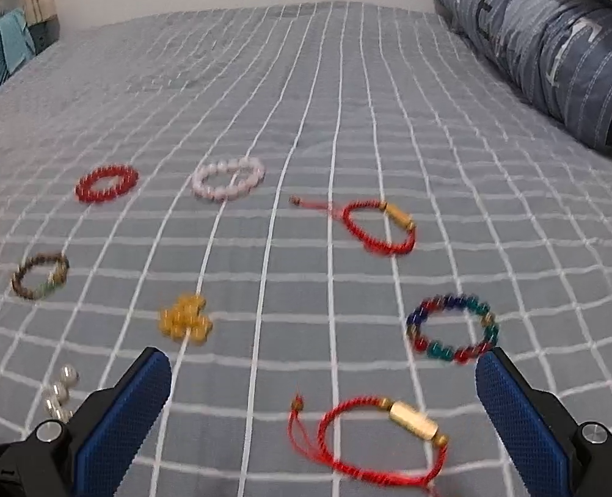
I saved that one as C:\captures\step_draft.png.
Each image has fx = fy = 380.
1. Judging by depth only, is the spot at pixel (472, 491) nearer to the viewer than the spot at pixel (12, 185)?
yes
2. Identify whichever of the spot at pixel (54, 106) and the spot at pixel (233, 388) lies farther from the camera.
the spot at pixel (54, 106)
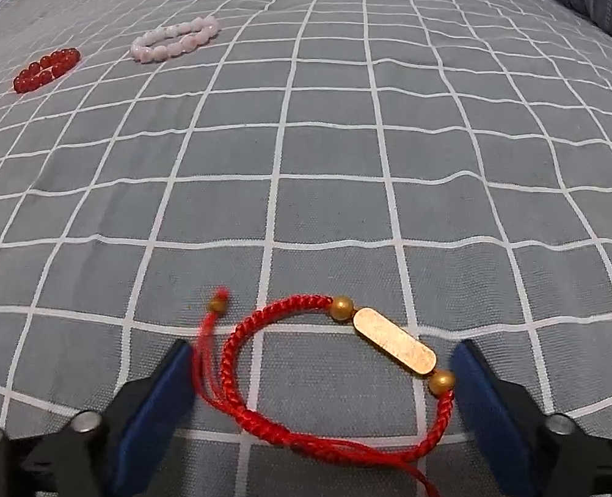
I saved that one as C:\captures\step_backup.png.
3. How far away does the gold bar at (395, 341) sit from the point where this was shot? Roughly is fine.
about 0.11 m
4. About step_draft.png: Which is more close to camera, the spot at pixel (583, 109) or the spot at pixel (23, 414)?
the spot at pixel (23, 414)
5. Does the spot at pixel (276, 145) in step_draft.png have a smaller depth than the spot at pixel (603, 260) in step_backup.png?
no
